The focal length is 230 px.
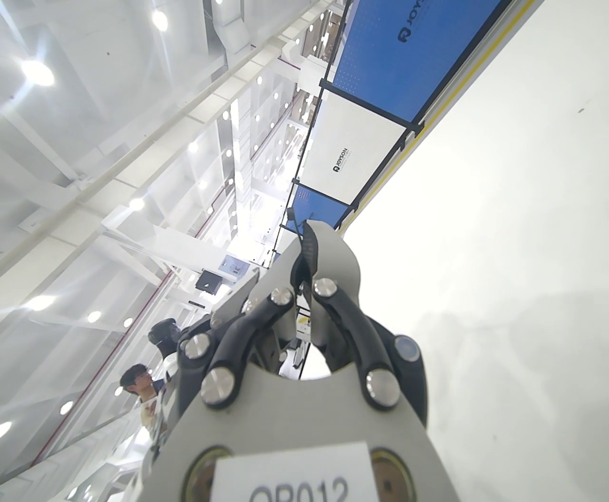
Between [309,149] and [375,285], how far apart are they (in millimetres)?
2711

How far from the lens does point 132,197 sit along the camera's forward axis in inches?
179.21

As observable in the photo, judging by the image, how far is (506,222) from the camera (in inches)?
7.28

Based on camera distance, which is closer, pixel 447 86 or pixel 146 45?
pixel 447 86

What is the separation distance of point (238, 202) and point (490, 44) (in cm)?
750.0

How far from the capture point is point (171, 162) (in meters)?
4.97

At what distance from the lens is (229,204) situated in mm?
7900

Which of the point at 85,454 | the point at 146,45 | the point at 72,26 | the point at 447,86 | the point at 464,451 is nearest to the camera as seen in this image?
the point at 464,451

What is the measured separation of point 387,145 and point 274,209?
605.2 cm

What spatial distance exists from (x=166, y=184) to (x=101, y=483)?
7861 millimetres

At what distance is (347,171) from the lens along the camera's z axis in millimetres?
2897

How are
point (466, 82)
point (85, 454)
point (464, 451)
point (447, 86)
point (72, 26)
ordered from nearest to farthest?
1. point (464, 451)
2. point (466, 82)
3. point (447, 86)
4. point (72, 26)
5. point (85, 454)

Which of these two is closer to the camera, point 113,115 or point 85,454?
point 113,115

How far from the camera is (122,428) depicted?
599.7cm

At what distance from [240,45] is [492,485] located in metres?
8.51

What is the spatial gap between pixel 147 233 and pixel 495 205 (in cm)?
618.5

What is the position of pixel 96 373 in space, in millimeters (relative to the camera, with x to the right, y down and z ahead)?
(-6031, 3774, 5945)

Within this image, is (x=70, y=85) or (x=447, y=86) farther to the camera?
(x=70, y=85)

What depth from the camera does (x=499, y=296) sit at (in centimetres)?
16.6

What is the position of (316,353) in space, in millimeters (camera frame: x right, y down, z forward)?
(20, 266, 506)

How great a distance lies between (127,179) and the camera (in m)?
4.59

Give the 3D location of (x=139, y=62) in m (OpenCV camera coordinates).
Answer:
(-3.585, -3.769, 4.442)

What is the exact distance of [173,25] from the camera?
4678 mm
